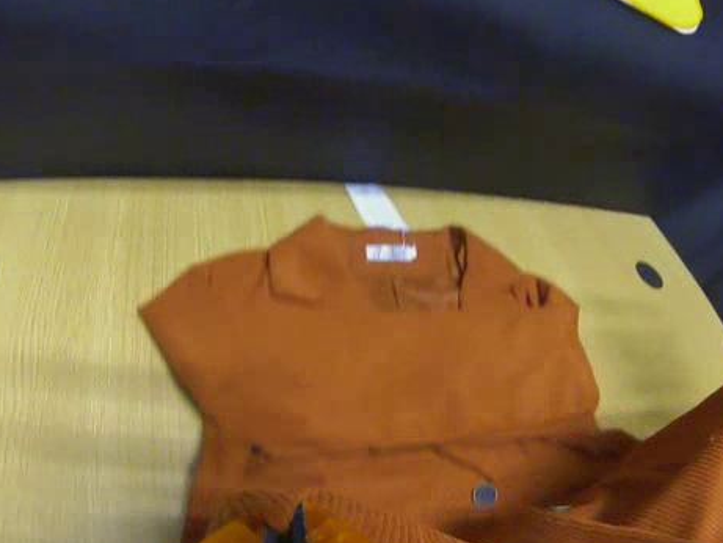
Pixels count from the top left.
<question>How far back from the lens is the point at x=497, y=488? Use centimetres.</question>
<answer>about 33.9 centimetres</answer>
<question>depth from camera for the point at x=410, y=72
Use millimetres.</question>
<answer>about 404 millimetres</answer>
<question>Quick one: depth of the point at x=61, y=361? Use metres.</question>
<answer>about 0.333 metres</answer>
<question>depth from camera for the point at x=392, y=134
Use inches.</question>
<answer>about 18.6 inches</answer>
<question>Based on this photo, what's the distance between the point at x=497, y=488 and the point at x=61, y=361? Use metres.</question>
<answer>about 0.357 metres</answer>
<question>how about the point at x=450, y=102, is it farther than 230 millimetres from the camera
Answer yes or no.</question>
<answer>yes</answer>
